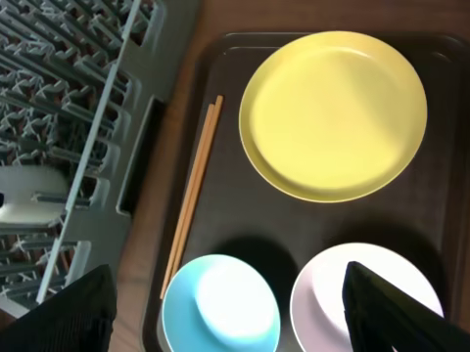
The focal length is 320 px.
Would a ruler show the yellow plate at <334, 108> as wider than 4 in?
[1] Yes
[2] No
1
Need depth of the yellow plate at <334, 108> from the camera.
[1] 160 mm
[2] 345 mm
2
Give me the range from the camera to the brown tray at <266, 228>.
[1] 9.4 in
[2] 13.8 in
2
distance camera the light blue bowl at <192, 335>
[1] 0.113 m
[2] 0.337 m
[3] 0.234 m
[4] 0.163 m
2
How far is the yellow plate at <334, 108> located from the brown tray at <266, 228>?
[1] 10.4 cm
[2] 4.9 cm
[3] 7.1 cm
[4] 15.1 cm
4
